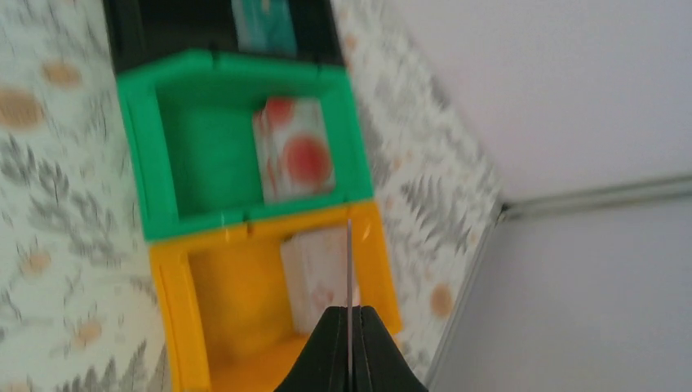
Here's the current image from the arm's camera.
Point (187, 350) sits 23.9 cm from the camera.
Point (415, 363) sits 41.9 cm from the camera.
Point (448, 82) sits 54.3 cm from the camera.
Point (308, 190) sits 32.1 cm from the camera.
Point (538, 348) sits 43.9 cm from the camera.
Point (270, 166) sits 31.8 cm from the camera.
